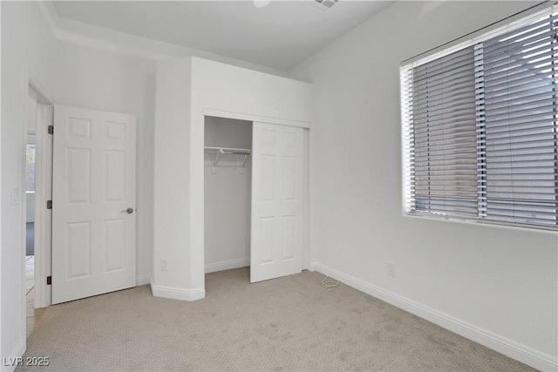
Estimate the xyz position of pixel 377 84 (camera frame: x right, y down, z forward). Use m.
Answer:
(1.02, -1.06, 2.91)

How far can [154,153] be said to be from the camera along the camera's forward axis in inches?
118

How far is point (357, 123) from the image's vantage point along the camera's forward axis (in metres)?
3.14

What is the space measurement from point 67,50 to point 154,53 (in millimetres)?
871

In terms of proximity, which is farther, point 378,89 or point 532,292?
point 378,89

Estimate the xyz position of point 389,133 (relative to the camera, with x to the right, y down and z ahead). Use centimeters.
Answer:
(110, -52, 279)

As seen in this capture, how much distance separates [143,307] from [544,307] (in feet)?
10.3

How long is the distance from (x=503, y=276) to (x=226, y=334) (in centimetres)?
207

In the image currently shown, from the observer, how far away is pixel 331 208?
3.50 meters

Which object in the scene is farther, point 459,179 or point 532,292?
point 459,179

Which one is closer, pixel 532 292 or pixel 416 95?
pixel 532 292

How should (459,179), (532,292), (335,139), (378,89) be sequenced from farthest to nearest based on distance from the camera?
(335,139) → (378,89) → (459,179) → (532,292)

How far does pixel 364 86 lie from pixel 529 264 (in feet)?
7.02

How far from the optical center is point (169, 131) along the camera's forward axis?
9.73ft

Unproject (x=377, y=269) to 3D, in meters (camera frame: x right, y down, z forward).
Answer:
(1.03, 0.87, 2.91)

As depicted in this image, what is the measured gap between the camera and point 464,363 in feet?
6.08

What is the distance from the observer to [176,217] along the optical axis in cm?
294

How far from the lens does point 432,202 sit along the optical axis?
8.11ft

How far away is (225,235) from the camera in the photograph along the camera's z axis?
3.87m

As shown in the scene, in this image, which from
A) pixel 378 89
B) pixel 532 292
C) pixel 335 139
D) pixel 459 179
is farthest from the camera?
pixel 335 139

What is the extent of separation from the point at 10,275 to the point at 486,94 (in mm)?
3509

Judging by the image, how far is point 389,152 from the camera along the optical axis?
279cm

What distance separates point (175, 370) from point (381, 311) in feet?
5.91
